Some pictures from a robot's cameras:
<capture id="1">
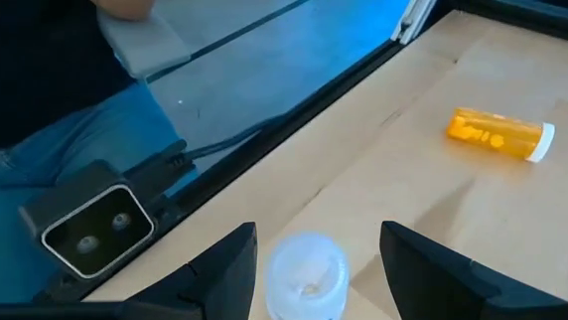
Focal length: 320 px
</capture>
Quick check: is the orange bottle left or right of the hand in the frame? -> right
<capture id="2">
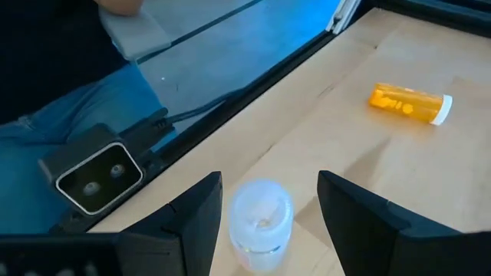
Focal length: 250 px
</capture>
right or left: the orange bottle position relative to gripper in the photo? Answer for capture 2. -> right
